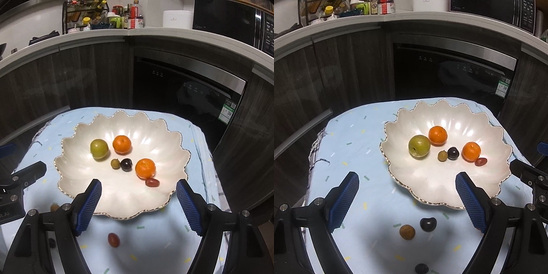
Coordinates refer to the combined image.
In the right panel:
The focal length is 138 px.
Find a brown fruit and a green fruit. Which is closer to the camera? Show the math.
Brown fruit: at (407, 231), depth ≈ 18.2 cm
Green fruit: at (419, 145), depth ≈ 28.1 cm
Compare the depths: 18.2 < 28.1
Closer to the camera: brown fruit
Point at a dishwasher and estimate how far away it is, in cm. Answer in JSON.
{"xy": [453, 73], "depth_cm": 52.4}
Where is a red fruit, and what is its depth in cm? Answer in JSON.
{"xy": [480, 161], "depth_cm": 27.5}
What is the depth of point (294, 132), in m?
0.440
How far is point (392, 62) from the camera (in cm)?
68.7
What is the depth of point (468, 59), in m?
0.448
